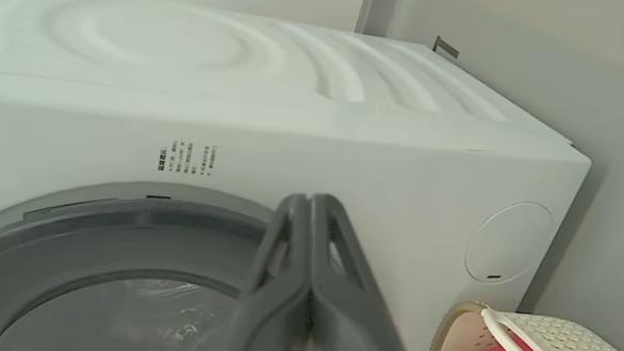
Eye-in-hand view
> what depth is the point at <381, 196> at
15 inches
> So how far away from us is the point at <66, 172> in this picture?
12 inches
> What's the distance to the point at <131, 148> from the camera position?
12 inches
